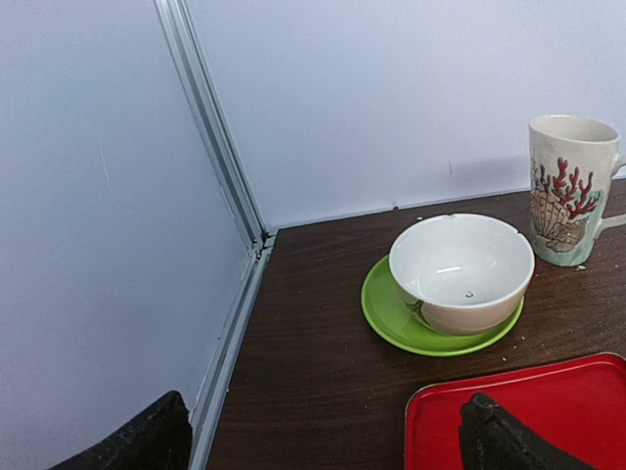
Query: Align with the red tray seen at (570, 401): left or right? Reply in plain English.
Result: Measured against the claw, the red tray seen at (570, 401) lies right.
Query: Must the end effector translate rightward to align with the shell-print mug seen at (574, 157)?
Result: Yes
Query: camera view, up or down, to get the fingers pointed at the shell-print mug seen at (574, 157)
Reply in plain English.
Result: In my own camera frame, to point at the shell-print mug seen at (574, 157) I have to go up.
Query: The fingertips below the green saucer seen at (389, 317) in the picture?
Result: Yes.
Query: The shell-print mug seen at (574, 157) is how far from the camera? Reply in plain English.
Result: The z-distance from the camera to the shell-print mug seen at (574, 157) is 21.2 centimetres.
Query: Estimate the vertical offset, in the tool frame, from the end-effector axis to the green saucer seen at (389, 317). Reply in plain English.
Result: The up/down offset of the green saucer seen at (389, 317) from the tool axis, in the tool frame, is 8.8 centimetres down.
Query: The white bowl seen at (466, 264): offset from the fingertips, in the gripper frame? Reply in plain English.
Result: In the end effector's own frame, reaching the white bowl seen at (466, 264) takes a move of 13.2 centimetres right, 4.8 centimetres down and 19.0 centimetres forward.
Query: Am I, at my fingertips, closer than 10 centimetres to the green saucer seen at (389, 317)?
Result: No
